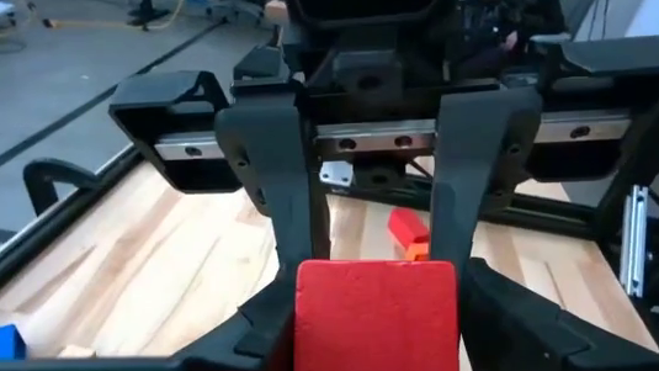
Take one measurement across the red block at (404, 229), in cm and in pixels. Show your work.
Actual size ≈ 4.2 cm
Endpoints: (395, 237), (420, 218)
Apparent size = √((420 - 395)² + (237 - 218)²) = 31 px
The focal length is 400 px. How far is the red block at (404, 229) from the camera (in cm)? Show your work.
Distance from the camera = focal length × actual size / apparent size = 400 × 4.2 / 31 = 54.2 cm
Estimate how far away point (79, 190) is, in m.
0.514
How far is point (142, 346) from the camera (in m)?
0.372
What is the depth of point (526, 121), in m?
0.114
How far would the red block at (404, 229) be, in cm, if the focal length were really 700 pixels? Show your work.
Distance from the camera = focal length × actual size / apparent size = 700 × 4.2 / 31 = 94.8 cm
